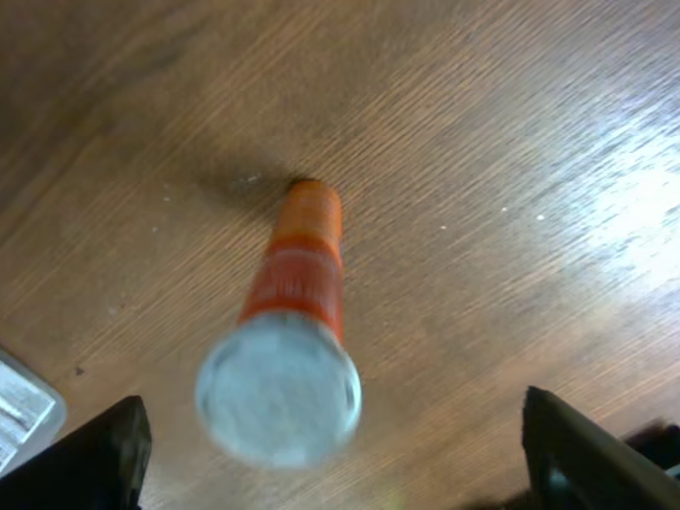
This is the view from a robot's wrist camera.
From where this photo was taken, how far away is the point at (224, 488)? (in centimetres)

29.2 cm

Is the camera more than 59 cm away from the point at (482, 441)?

nope

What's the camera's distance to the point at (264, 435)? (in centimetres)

9.8 cm

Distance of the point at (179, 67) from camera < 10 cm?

nope

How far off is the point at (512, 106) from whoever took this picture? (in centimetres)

20.1 cm

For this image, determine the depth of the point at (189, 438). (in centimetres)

27.5 cm

